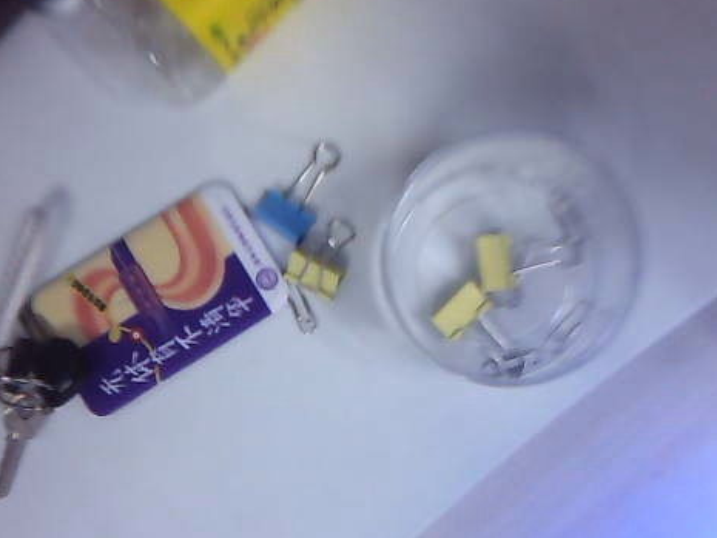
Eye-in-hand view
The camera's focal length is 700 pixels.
Looking at this photo, what's the depth of the spot at (x=694, y=37)? Report lengths in cm.
32.4
What's the camera's distance to the blue clip at (x=282, y=216)? Report lengths in cm.
33.1
Measure the spot at (x=583, y=366) to the key card at (x=158, y=307), straight line. Report lengths in cm.
20.1
How far from the camera would you say the key card at (x=158, y=307) is? Report lengths in cm.
33.5
Tell me if the spot at (x=34, y=384) is beyond 40 cm from the camera. Return a boolean.
false
the depth at the spot at (x=504, y=74)? Report lengths in cm.
33.2
The spot at (x=5, y=302) is how far from the blue clip at (x=282, y=216)? Report lengths in cm.
14.3
